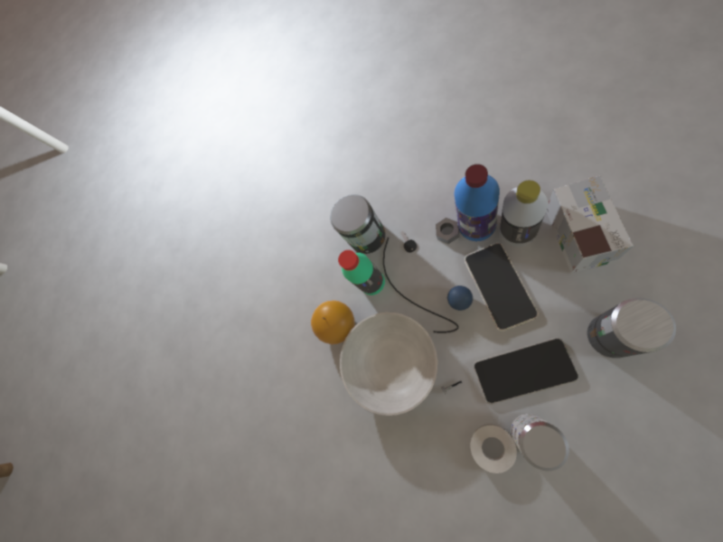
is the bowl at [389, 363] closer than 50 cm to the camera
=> no
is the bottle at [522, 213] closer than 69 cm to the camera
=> yes
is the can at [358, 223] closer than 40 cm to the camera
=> no
